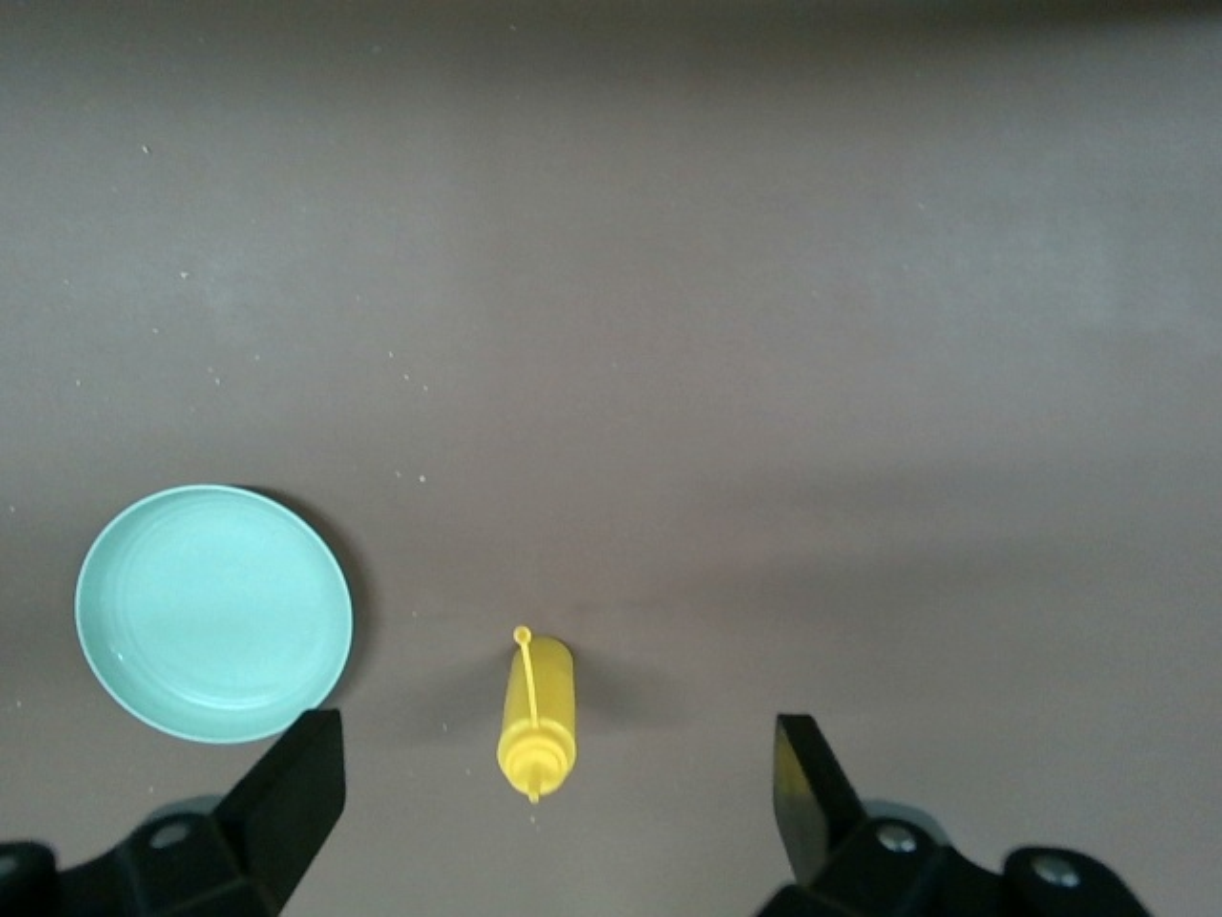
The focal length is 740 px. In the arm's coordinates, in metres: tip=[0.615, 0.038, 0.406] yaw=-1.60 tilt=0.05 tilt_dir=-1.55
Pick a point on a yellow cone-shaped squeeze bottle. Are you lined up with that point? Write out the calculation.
Yellow cone-shaped squeeze bottle: at (537, 749)
Spot straight below the gripper: (571, 480)
Gap right in the image ≈ -0.023 m
Gap up in the image ≈ -0.142 m
Image right, in the arm's axes = (cos(yaw), sin(yaw)) = (cos(-1.60), sin(-1.60)) = (-0.029, -1.000)
Image up, in the arm's axes = (-sin(yaw), cos(yaw)) = (1.000, -0.029)
Move = gap right * image right + gap up * image up = -0.023 * (-0.029, -1.000) + (-0.142) * (1.000, -0.029) = (-0.141, 0.027) m
Goal = tip + move = (0.615, 0.038) + (-0.141, 0.027) = (0.474, 0.065) m
Length of the move = sqrt((-0.141)^2 + 0.027^2) = 0.144 m
Lined up (within 0.02 m)? 0.144 >= 0.02, so no
